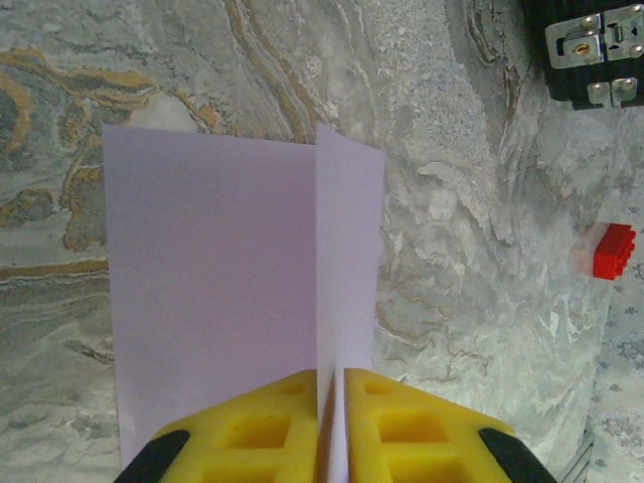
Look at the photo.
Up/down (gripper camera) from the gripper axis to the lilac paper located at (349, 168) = up
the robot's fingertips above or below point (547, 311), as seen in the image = below
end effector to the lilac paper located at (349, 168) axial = 7.1 cm
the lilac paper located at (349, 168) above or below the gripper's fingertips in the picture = above
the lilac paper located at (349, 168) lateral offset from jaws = right 0.6 cm
